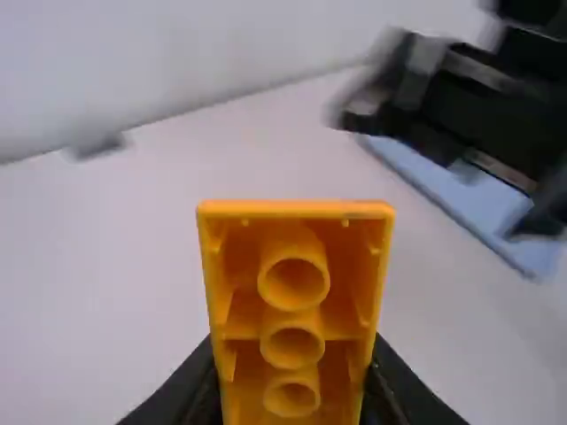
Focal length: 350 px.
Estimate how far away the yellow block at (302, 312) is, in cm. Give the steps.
Actual size ≈ 3.3 cm
Edge pixels: (209, 312), (378, 312)
Size in pixels = 378 − 209 = 169 px
Distance from the camera = focal length × actual size / size in pixels = 350 × 3.3 / 169 = 6.8 cm
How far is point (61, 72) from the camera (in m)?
0.36
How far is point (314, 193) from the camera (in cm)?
48.1
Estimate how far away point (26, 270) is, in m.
0.30
